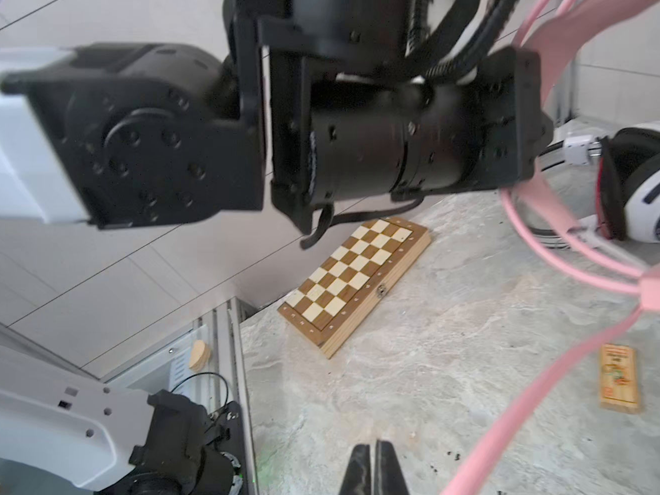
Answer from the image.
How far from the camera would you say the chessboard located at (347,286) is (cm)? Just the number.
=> 50.9
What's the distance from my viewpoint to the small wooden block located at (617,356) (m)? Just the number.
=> 0.332
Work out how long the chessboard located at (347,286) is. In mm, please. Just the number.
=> 235
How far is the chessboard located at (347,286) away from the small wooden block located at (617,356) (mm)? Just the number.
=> 336
